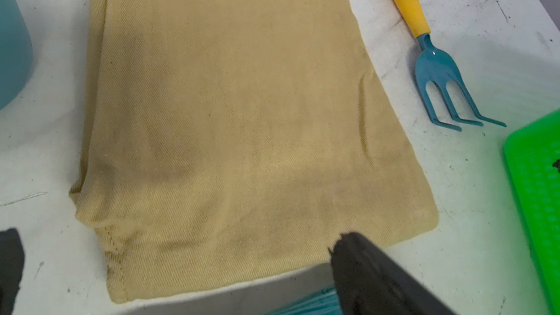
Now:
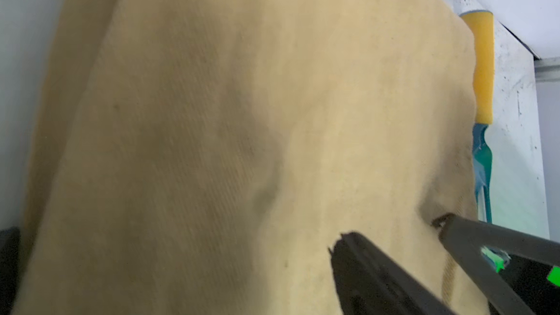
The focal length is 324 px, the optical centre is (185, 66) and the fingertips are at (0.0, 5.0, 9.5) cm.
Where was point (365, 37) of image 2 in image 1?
[241, 10]
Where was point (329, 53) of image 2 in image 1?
[216, 24]
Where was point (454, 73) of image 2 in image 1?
[332, 7]
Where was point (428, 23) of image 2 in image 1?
out of view
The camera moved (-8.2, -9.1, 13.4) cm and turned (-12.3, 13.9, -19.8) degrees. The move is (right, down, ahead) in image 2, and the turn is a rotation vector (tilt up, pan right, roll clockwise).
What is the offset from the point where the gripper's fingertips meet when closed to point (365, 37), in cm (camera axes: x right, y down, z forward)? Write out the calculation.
Match in image 1: (241, 10)
Lens distortion: small
With the camera's turn undone = (241, 10) rotated by (12.3, -13.9, 19.8) degrees = (193, -53)
Parallax in x = 193 - 365 = -172 px
Pixels from centre = 193 - 185 = 8 px
Depth = (focal length * move right - pixels from centre * move ahead) / parallax = (324 * (-8.2) - 8 * 13.4) / (-172) = (-2656.8 - 107.2) / (-172) = -2764 / (-172) = 16.1 cm
Right of the camera = (x - centre x) * depth / focal length = (365 - 185) * 16.1 / 324 = 8.9 cm
Down from the camera = (y - centre y) * depth / focal length = (37 - 66) * 16.1 / 324 = -1.4 cm
From the fingertips = (right, down, depth) - fingertips = (8.9, -1.4, 16.1) - (0.0, 5.0, 9.5) = (8.9, -6.4, 6.6) cm
Would the fingertips close on that exact spot? no
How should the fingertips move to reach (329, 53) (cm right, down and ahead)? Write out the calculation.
Match in image 1: (216, 24)
Lens distortion: small
With the camera's turn undone = (216, 24) rotated by (12.3, -13.9, 19.8) degrees = (163, -49)
Parallax in x = 163 - 329 = -166 px
Pixels from centre = 163 - 185 = -22 px
Depth = (focal length * move right - pixels from centre * move ahead) / parallax = (324 * (-8.2) - (-22) * 13.4) / (-166) = (-2656.8 - (-294.8)) / (-166) = -2362 / (-166) = 14.2 cm
Right of the camera = (x - centre x) * depth / focal length = (329 - 185) * 14.2 / 324 = 6.3 cm
Down from the camera = (y - centre y) * depth / focal length = (53 - 66) * 14.2 / 324 = -0.6 cm
From the fingertips = (right, down, depth) - fingertips = (6.3, -0.6, 14.2) - (0.0, 5.0, 9.5) = (6.3, -5.6, 4.7) cm
Would the fingertips close on that exact spot? no
